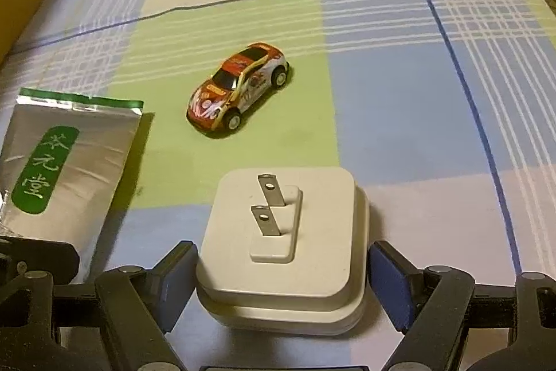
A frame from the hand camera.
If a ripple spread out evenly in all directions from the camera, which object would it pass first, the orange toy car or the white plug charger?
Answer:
the white plug charger
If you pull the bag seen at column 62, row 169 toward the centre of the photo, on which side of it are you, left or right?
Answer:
right
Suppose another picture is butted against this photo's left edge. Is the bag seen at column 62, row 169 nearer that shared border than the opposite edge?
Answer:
yes
